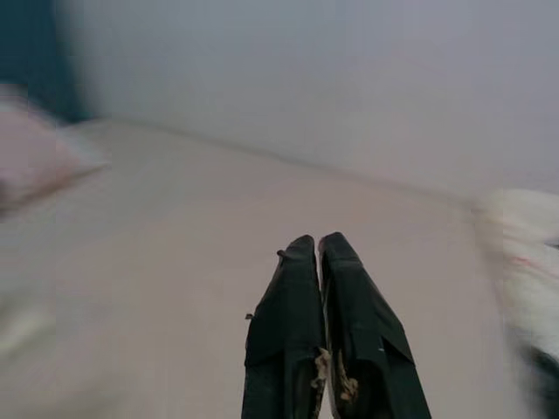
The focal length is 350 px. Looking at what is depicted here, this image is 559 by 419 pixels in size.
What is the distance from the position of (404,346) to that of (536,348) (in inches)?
21.11

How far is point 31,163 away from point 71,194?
0.12 meters

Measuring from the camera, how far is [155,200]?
0.78 metres

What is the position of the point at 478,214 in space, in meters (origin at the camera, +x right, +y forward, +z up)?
(0.432, 0.771, -0.017)

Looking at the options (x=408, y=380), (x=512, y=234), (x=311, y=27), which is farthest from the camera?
(x=311, y=27)

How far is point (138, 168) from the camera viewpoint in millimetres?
873

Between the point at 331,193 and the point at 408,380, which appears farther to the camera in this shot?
the point at 331,193

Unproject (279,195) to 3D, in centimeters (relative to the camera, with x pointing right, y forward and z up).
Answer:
(-0.1, 80.3, 2.5)

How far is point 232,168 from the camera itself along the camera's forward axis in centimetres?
89.1

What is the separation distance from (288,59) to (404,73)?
27.3 cm

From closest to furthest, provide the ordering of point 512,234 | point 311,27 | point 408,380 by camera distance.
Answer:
point 408,380 → point 512,234 → point 311,27

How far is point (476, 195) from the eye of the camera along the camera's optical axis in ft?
2.72

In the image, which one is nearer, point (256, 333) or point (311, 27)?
point (256, 333)

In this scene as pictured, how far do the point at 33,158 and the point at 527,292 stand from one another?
1.00m

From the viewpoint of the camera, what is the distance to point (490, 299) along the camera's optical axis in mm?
577

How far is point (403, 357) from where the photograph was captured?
0.07 m

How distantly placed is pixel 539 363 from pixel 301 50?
0.74 metres

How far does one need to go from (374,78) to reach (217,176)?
42.7 cm

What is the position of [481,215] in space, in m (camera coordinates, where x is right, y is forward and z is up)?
(0.429, 0.752, -0.019)

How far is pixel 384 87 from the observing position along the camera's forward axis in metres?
0.81

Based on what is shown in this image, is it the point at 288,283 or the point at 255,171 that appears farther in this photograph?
the point at 255,171

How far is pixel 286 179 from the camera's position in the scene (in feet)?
2.82

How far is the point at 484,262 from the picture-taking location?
2.170 feet
